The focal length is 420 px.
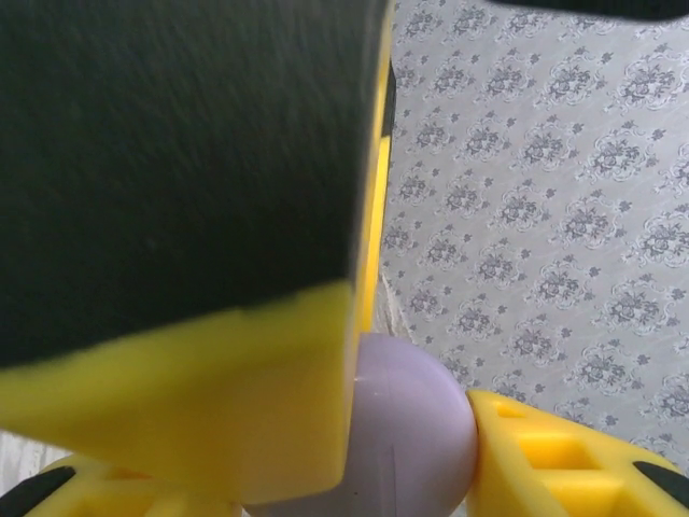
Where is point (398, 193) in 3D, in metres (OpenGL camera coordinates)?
(0.089, 0.110, -0.706)

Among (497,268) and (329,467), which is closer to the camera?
(329,467)

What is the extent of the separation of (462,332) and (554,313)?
0.445 feet

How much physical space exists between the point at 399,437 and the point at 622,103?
1.947 feet

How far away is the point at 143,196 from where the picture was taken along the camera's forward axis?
44mm

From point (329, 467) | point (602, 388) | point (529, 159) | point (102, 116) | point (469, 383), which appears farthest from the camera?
point (469, 383)

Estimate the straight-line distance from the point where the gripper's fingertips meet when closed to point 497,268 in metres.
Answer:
0.558

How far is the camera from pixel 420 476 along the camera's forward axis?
72 millimetres

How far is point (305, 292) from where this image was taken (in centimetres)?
4.6

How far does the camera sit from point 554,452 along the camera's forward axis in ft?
0.232

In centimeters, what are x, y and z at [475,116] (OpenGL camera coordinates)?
(19.3, 21.2, -62.4)

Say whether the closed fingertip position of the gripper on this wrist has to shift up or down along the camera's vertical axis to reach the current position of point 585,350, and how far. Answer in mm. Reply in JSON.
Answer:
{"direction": "down", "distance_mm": 83}

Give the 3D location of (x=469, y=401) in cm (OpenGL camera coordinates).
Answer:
(2.5, -2.9, -8.6)

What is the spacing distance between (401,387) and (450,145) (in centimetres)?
63.0

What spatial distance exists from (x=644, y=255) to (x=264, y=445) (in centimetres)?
57.7

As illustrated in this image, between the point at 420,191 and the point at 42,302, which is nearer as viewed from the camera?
the point at 42,302

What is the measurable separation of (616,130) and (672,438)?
1.221 ft

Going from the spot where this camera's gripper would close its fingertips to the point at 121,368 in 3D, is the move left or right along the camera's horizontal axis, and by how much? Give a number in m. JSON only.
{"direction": "left", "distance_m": 0.026}

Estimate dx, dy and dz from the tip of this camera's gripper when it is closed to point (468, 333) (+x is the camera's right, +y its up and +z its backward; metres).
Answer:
(0.185, -0.077, -0.541)

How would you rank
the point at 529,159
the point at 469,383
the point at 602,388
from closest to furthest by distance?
the point at 602,388 < the point at 529,159 < the point at 469,383

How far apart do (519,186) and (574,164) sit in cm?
7.3

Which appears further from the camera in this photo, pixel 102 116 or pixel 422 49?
pixel 422 49

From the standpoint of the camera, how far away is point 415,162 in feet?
2.254

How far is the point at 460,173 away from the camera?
64.0cm

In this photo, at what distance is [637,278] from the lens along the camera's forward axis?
504mm

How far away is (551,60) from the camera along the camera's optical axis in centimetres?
55.9

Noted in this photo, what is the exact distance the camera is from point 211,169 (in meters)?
0.044
